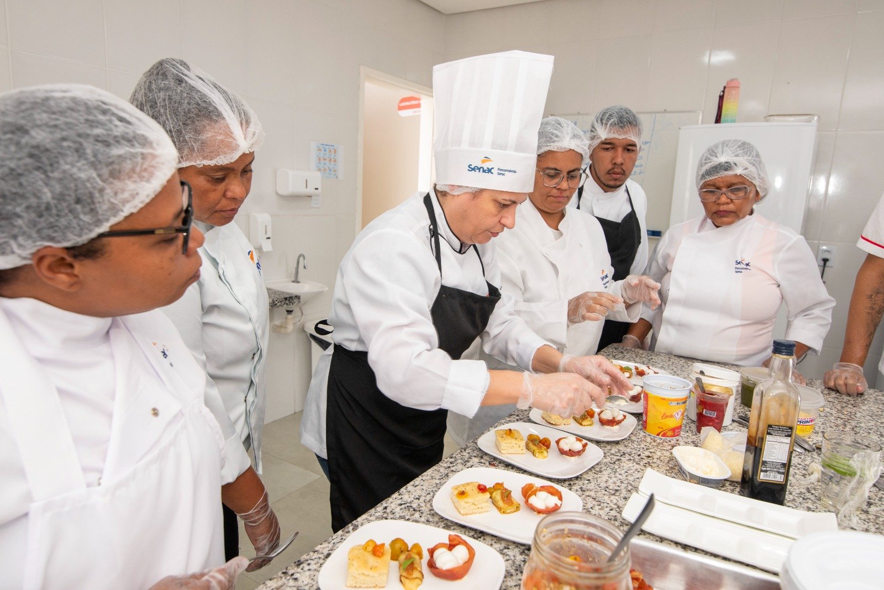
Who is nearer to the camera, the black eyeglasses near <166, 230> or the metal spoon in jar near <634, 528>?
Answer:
metal spoon in jar
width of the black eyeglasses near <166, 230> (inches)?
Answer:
5.2
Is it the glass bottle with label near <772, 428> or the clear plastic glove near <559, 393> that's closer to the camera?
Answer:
glass bottle with label
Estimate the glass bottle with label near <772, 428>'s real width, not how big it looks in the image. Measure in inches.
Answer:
2.8
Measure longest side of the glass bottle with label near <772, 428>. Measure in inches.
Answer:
9.9
